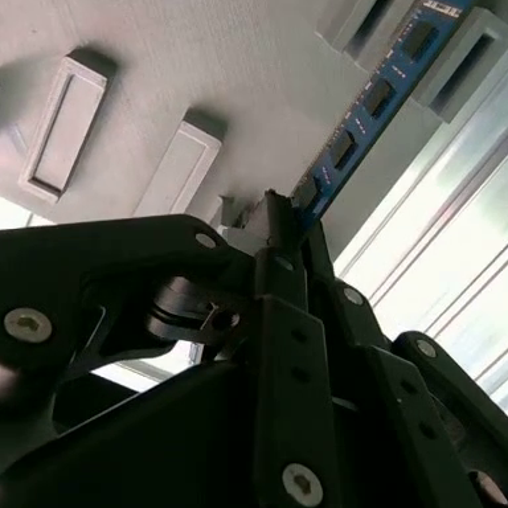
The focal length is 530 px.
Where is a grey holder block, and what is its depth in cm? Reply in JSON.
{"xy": [85, 73], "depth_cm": 18.7}
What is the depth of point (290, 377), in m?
0.085
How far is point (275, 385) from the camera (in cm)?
8.1
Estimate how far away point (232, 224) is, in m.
0.220
